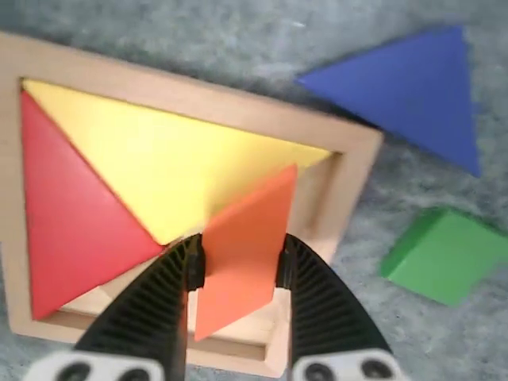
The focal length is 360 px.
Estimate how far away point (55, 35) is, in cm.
12.0
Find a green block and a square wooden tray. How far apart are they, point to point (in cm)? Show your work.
Green block: at (444, 254), depth ≈ 14.0 cm
Square wooden tray: at (238, 107), depth ≈ 11.7 cm
Offset in the image plane ≈ 9.5 cm
Depth offset = 14.0 - 11.7 = 2.3 cm
Total distance = √(offset in the image plane² + depth offset²) = √(9.5² + 2.3²) = 9.8 cm
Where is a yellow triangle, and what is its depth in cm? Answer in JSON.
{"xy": [175, 155], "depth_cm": 12.4}
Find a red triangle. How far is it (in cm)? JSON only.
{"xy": [67, 205], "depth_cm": 13.1}
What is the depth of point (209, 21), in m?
0.118
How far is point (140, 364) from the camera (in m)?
0.073
